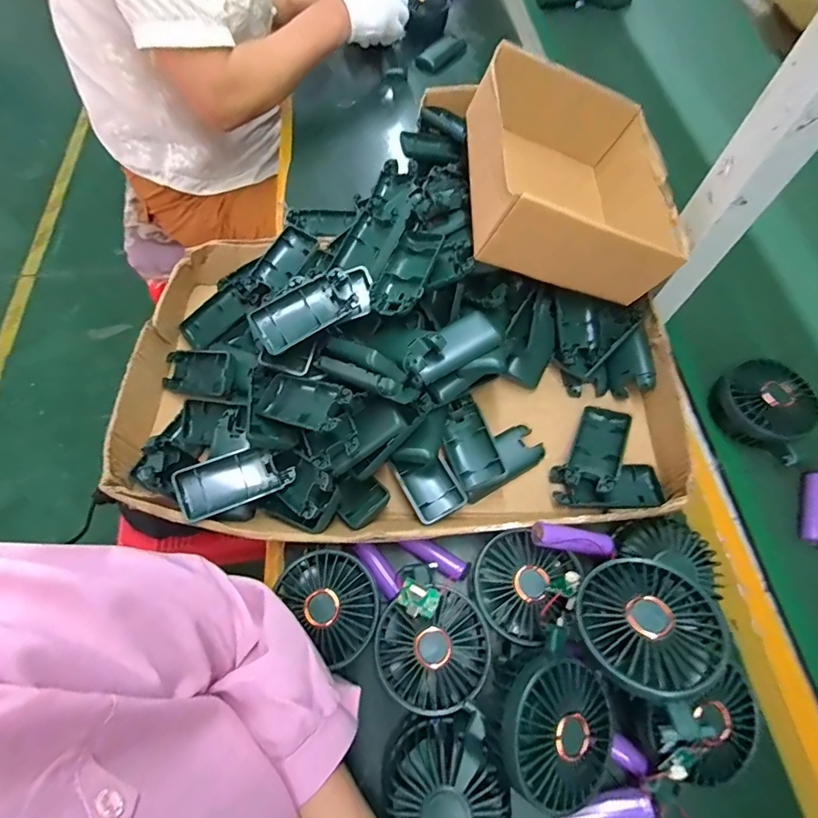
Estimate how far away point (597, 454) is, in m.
0.409
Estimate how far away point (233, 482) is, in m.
0.380
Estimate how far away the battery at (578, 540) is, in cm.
35.3
